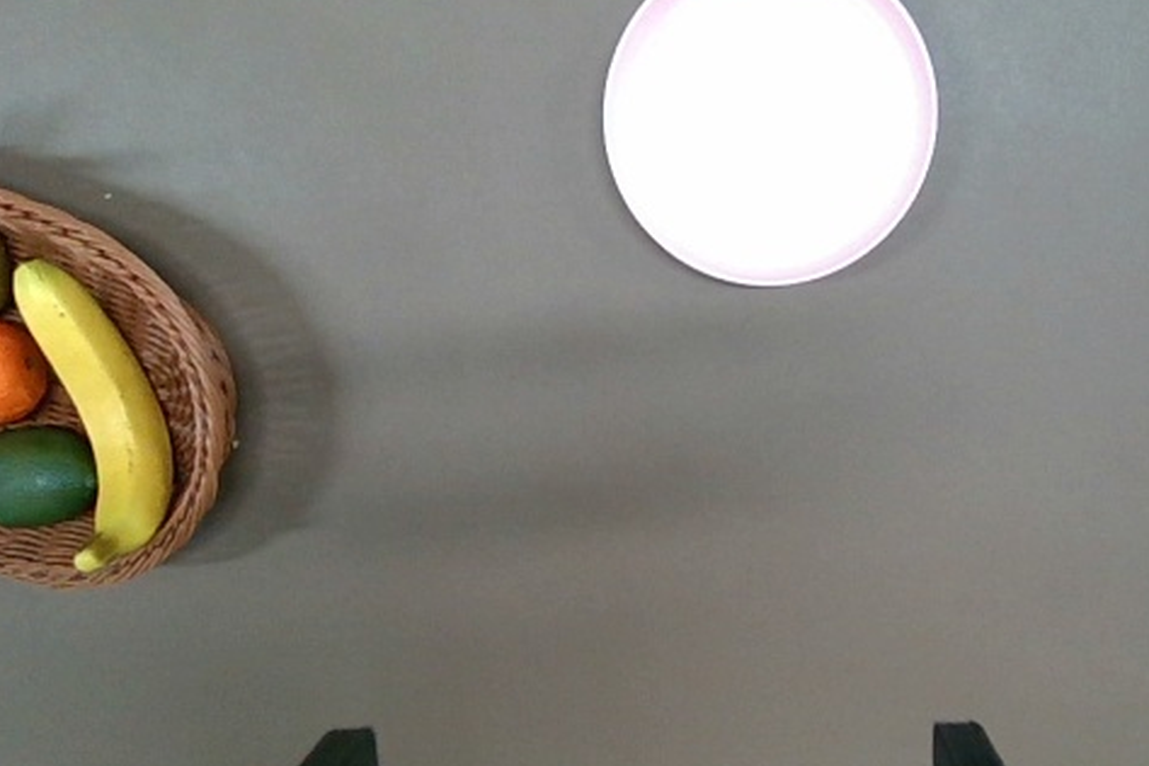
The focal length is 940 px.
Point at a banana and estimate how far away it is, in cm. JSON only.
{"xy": [90, 357], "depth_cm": 57.8}
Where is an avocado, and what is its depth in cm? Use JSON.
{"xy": [25, 478], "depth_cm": 58.6}
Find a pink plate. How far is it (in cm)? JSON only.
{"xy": [769, 86], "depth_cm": 56.2}
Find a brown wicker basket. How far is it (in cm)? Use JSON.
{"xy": [183, 352], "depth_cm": 55.7}
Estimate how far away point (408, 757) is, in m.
0.695
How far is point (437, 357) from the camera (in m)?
0.623
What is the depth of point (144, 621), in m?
0.681
